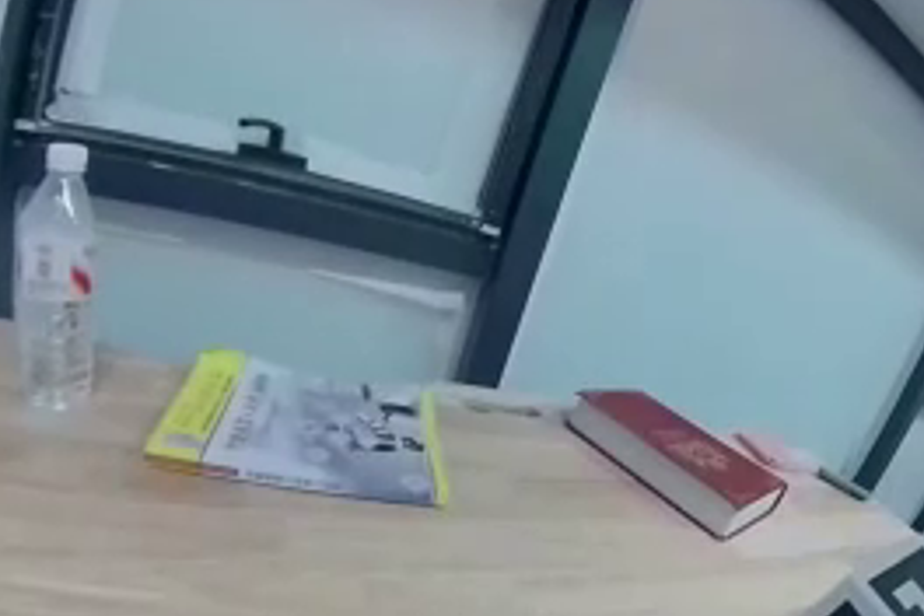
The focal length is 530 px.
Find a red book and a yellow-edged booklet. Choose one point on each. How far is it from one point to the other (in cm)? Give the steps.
Red book: at (684, 463), depth ~ 62.9 cm
Yellow-edged booklet: at (239, 421), depth ~ 45.5 cm
Offset in the image plane ~ 46.3 cm
Depth offset = 62.9 - 45.5 = 17.4 cm
Straight-line distance = sqrt(offset in the image plane**2 + depth offset**2) = sqrt(46.3**2 + 17.4**2) = 49.5 cm
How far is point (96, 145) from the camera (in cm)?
66.4
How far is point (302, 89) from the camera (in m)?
0.798
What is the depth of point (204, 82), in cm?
73.1
